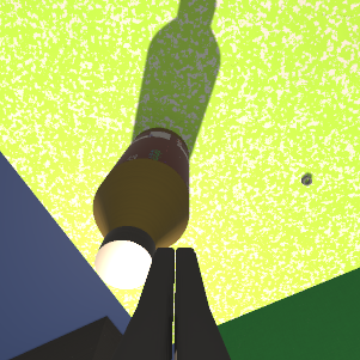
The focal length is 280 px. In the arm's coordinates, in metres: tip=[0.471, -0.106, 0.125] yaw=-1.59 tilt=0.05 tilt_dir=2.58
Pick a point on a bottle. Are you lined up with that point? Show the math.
Bottle: at (141, 206)
Going straight down, the gripper lands at: (183, 135)
Offset right in the picture: about -0.023 m
Offset up in the picture: about -0.007 m
Picture right, in the arm's axes = (cos(yaw), sin(yaw)) = (cos(-1.59), sin(-1.59)) = (-0.019, -1.000)
Picture up, in the arm's axes = (-sin(yaw), cos(yaw)) = (1.000, -0.019)
Move = offset right * picture right + offset up * picture up = -0.023 * (-0.019, -1.000) + (-0.007) * (1.000, -0.019) = (-0.007, 0.023) m
Target = tip + move = (0.471, -0.106) + (-0.007, 0.023) = (0.464, -0.083) m
Distance to move = sqrt((-0.007)^2 + 0.023^2) = 0.024 m
Lined up (within 0.02 m)? 0.024 >= 0.02, so no
